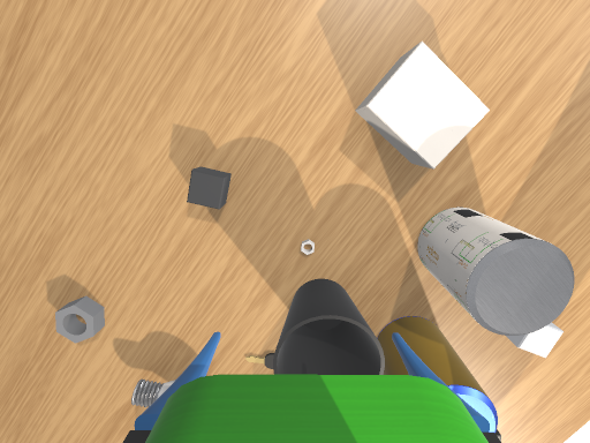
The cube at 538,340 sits 32.9 cm from the camera.
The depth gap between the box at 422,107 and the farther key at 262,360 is 11.8 cm.
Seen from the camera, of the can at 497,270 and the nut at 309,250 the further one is the nut.
